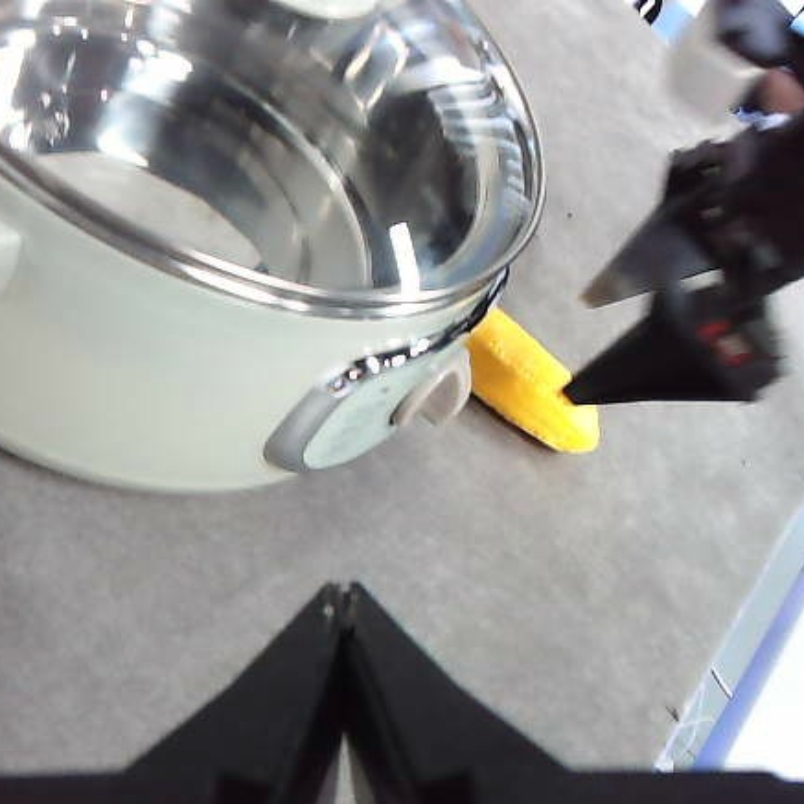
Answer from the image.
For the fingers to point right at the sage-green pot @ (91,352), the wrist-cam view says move up.
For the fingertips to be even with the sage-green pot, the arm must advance 118 millimeters.
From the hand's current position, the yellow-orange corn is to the right.
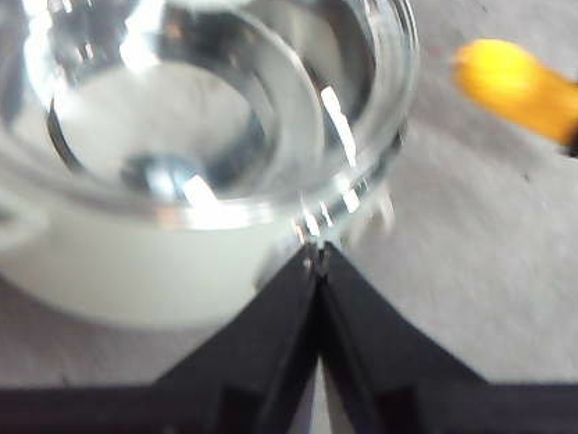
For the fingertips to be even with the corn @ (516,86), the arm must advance 263 millimeters.
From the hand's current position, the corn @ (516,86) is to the right.
